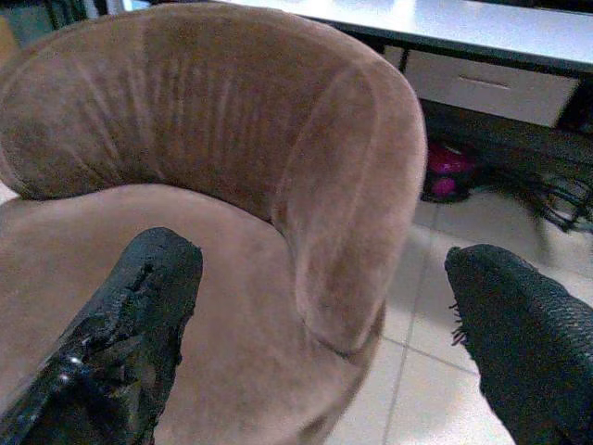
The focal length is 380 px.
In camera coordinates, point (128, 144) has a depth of 0.801 m.
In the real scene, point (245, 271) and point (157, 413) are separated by 0.581 m, point to point.
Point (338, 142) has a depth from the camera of 0.557 m.
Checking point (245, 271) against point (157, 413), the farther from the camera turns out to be point (245, 271).
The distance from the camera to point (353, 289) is 0.466 m.
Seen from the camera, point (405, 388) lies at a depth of 0.908 m.
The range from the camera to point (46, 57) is 0.714 m.
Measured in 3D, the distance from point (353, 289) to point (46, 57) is 0.715 m.
